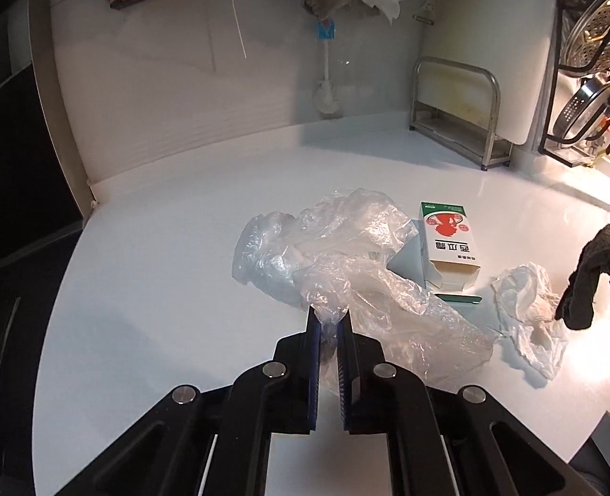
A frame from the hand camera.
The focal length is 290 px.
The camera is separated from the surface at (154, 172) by 46.1 cm.
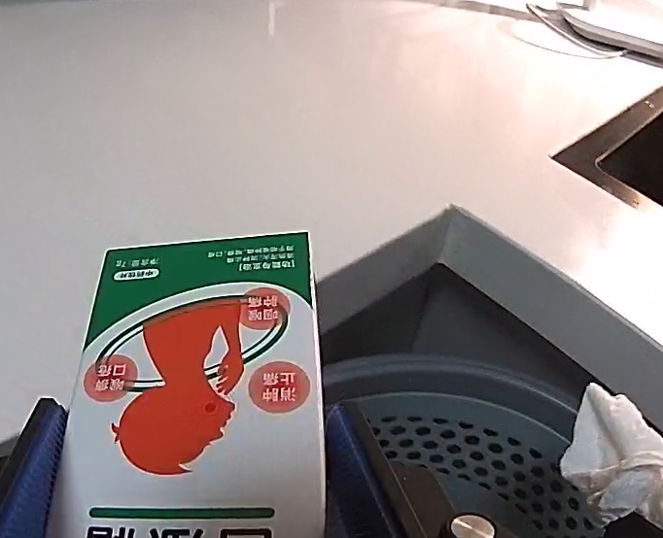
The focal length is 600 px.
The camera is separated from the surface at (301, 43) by 45.9 cm.
